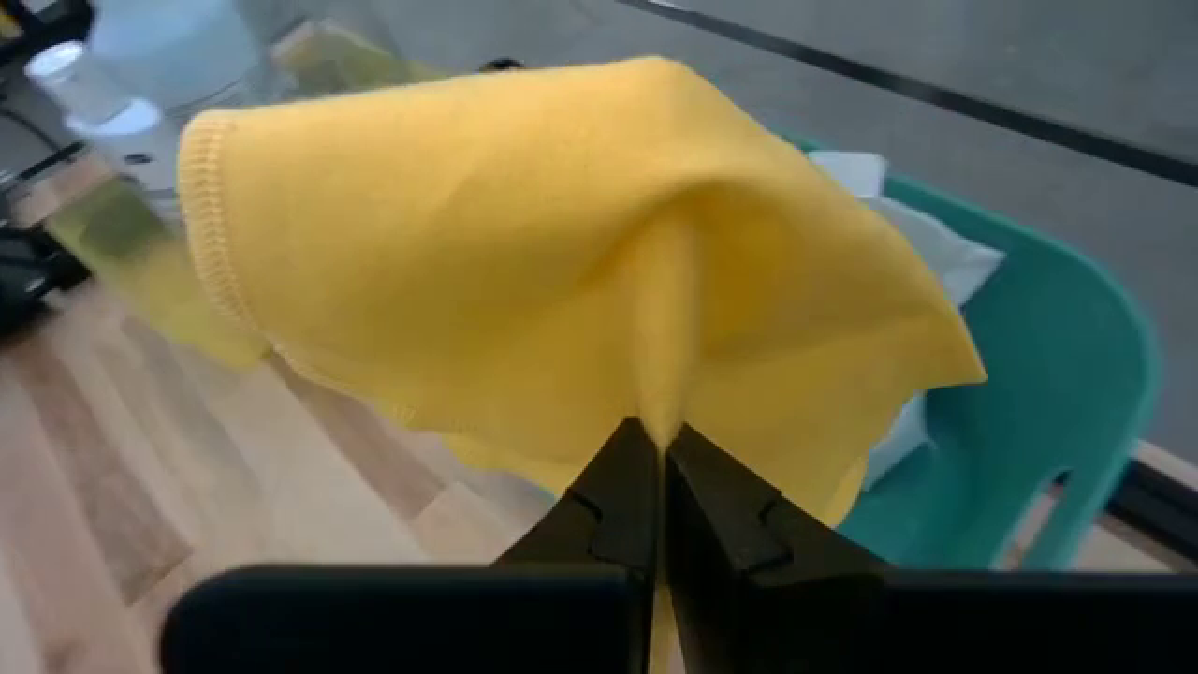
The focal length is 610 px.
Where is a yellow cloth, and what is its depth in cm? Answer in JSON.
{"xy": [534, 251], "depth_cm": 10.5}
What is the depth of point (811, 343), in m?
0.129
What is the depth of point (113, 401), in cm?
41.0
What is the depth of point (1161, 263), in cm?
132.7
